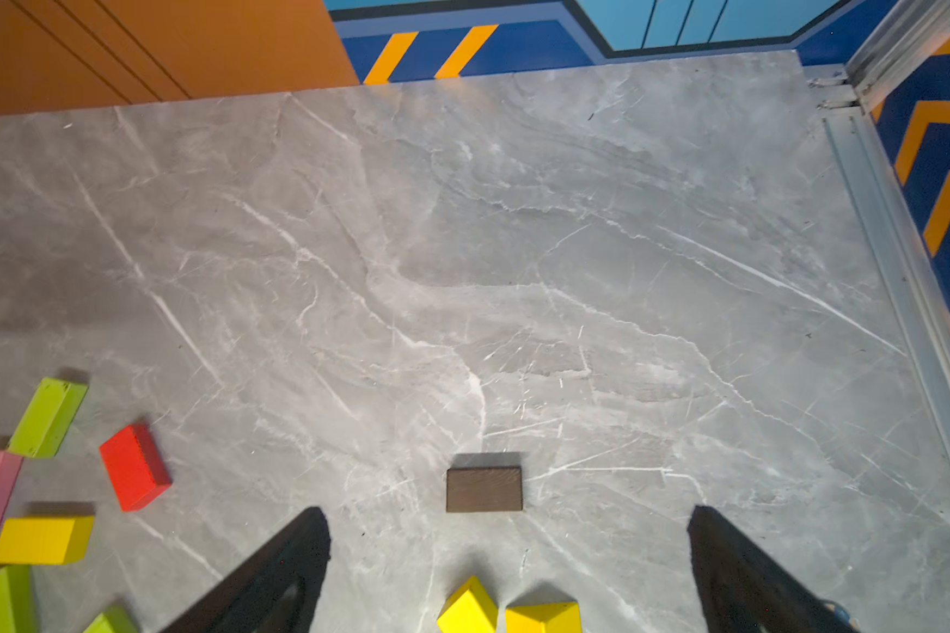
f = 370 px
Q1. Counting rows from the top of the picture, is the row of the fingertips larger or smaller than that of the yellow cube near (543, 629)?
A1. The row number is smaller for the fingertips.

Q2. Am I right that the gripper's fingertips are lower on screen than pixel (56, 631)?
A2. No.

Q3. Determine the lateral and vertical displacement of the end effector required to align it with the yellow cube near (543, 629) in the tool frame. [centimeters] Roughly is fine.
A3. Go 3 centimeters right and 20 centimeters down.

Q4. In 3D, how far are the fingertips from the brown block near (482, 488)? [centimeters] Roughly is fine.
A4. The gap is 21 centimeters.

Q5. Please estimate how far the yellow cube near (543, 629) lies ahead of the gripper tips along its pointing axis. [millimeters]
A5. 71 millimeters along the approach axis.

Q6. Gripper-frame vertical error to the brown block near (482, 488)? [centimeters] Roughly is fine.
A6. Move the gripper 15 centimeters down.

